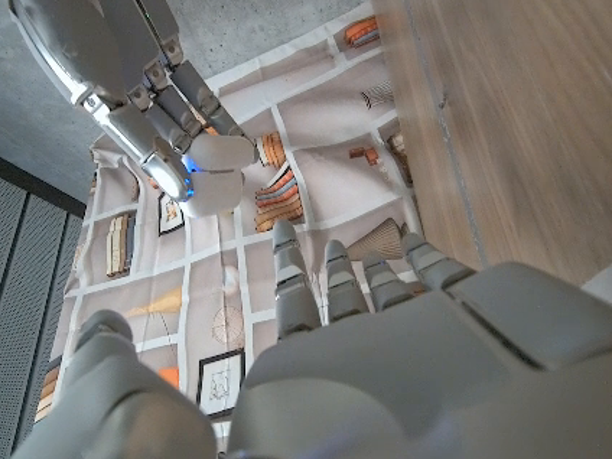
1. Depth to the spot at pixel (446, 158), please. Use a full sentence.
The spot at pixel (446, 158) sits 365 mm from the camera.
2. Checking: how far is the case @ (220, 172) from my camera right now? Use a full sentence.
From the lens, the case @ (220, 172) is about 218 mm away.
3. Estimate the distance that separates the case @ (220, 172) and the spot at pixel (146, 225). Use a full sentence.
Taking depth into account, the case @ (220, 172) and the spot at pixel (146, 225) are 688 mm apart.
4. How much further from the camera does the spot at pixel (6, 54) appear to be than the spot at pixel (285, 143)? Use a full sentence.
The range offset of the spot at pixel (6, 54) beyond the spot at pixel (285, 143) is 153 mm.
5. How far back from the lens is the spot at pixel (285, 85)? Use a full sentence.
The depth at the spot at pixel (285, 85) is 855 mm.
